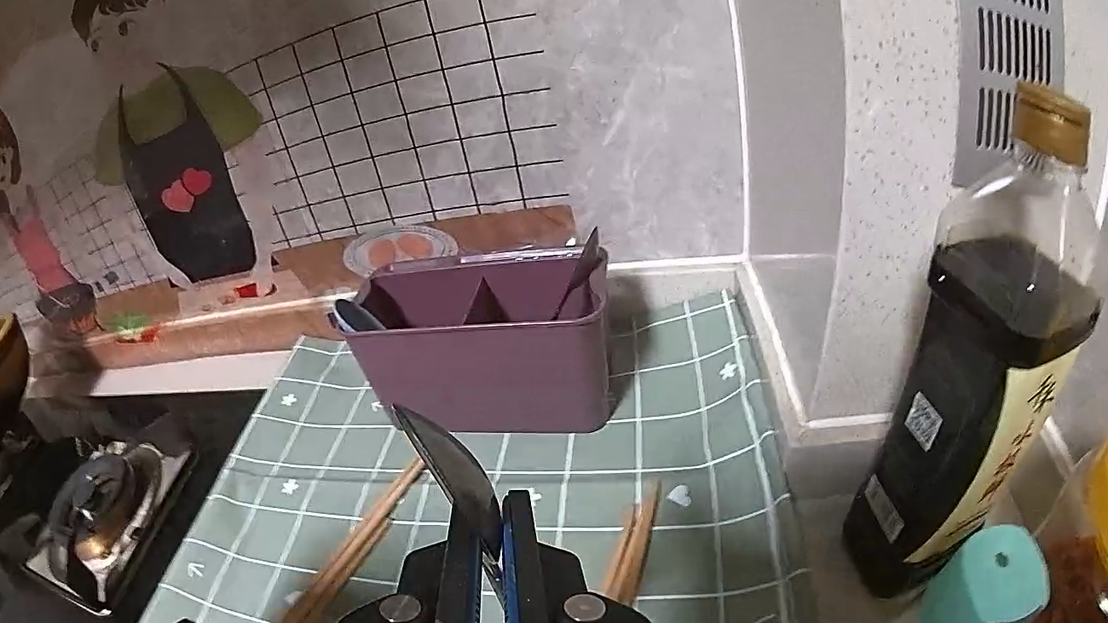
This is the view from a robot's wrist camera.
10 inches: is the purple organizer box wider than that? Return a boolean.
False

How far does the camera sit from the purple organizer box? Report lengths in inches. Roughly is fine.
14

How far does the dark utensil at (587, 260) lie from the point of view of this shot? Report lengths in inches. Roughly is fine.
14

